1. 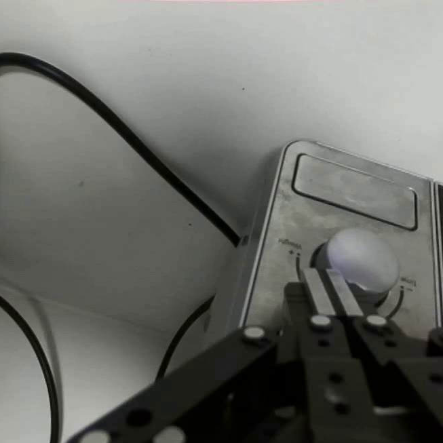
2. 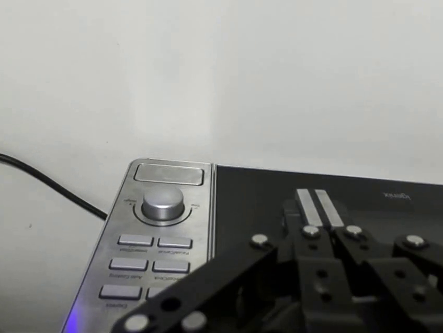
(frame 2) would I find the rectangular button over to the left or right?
left
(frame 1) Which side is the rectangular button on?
right
